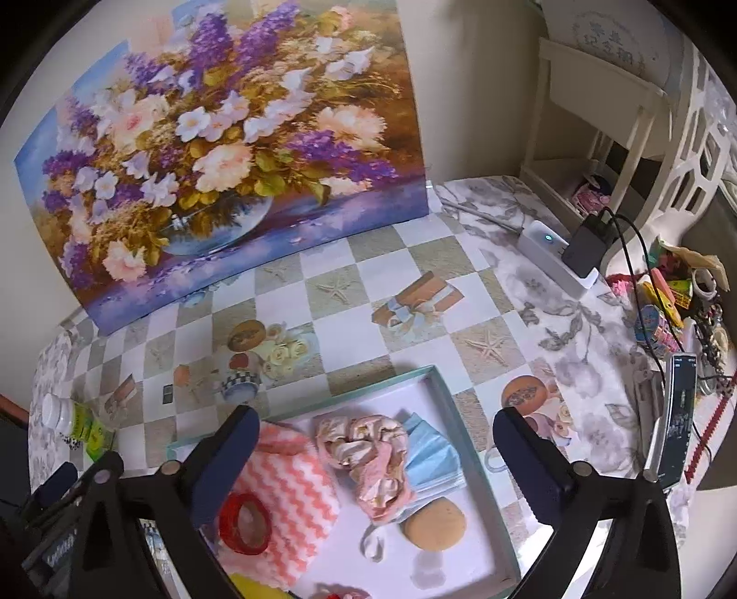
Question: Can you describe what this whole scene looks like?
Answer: A table with a patterned, partly checkered covering stands against a pale wall, with a large flower painting at the back. A shallow tray near the front holds cloth items and other small things, and dark gripper fingers reach in from the bottom edge. On the right are a power strip with black cables, a phone-like device and a cluttered group of small items beside a white rack.

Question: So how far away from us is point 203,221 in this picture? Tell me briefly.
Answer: Estimated at 29.2 cm.

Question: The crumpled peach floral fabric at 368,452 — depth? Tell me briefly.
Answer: 20.1 cm or so.

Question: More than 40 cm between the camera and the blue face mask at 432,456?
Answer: no

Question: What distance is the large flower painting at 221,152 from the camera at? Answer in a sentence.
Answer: The large flower painting at 221,152 sits about 24.5 cm away.

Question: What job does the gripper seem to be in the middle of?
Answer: It seems to be positioned over the tray, perhaps to pick up or sort the items there, though it isn't clearly holding anything yet.

